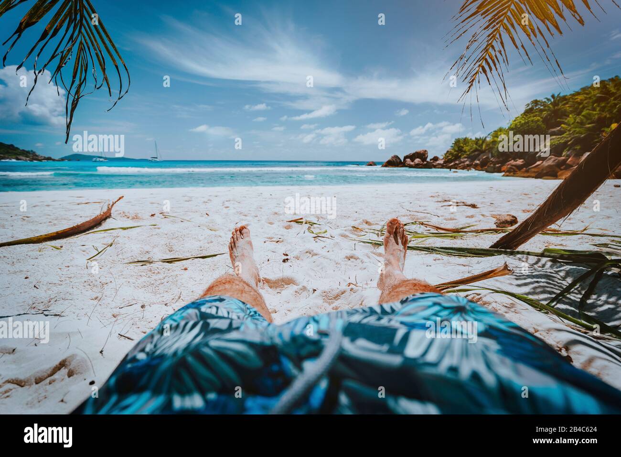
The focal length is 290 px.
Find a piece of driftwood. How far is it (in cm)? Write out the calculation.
Location: (477, 277)
Edges: (436, 287), (512, 270)
Size in pixels = sqrt((512 - 436)**2 + (287 - 270)**2) = 78 px
Actual size ~ 32.0 cm
Distance from the camera = focal length * actual size / size in pixels = 290 * 32.0 / 78 = 119.0 cm
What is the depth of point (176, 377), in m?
0.535
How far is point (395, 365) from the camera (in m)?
0.537
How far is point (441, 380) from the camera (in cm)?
52.3
